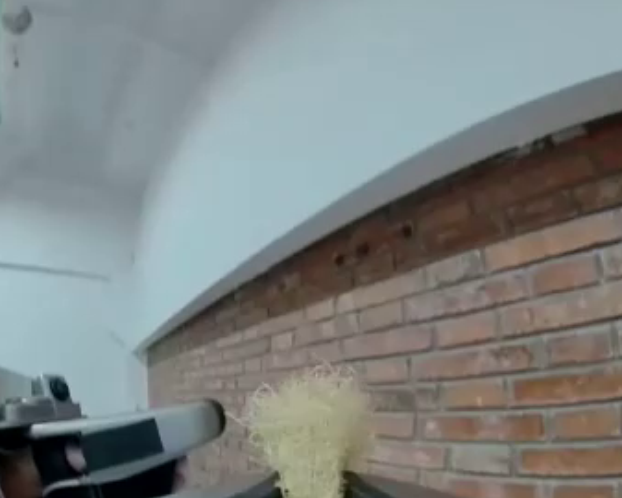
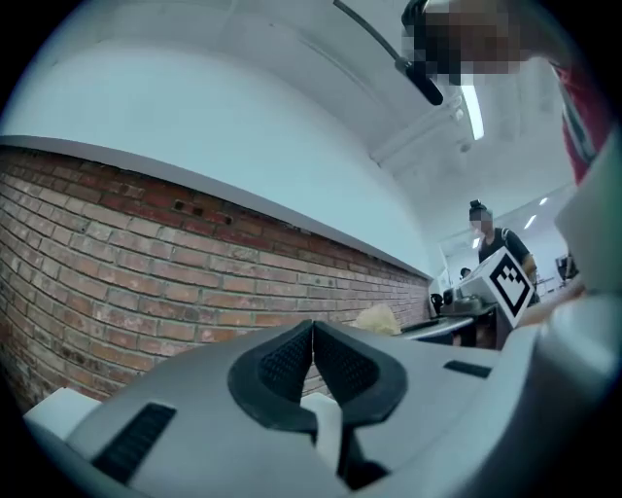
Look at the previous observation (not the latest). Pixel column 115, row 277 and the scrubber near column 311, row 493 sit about 309 centimeters from each other.
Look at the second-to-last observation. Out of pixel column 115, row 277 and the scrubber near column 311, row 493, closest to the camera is the scrubber near column 311, row 493.
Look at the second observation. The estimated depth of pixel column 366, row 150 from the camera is 174 centimeters.
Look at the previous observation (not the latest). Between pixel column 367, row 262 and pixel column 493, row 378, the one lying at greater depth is pixel column 367, row 262.
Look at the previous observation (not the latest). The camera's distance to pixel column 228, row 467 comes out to 89 centimeters.
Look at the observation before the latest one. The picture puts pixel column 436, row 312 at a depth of 52 centimeters.
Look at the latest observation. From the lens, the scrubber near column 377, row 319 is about 13 centimeters away.
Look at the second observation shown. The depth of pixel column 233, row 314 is 45 centimeters.
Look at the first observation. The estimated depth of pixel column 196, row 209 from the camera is 133 centimeters.
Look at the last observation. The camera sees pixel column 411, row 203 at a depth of 264 centimeters.
